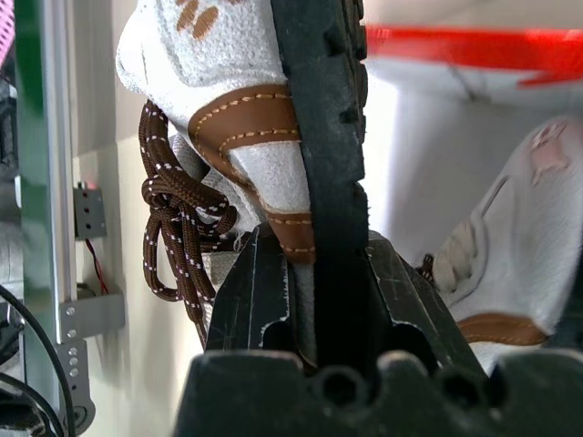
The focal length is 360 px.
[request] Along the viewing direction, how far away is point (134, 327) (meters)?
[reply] approx. 0.360 m
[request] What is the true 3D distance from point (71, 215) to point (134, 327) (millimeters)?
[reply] approx. 139 mm
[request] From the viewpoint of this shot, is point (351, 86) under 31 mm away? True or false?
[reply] false
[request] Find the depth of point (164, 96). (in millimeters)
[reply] approx. 74 mm
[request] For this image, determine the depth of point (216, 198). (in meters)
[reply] approx. 0.107 m
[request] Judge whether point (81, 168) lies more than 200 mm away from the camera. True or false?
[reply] true
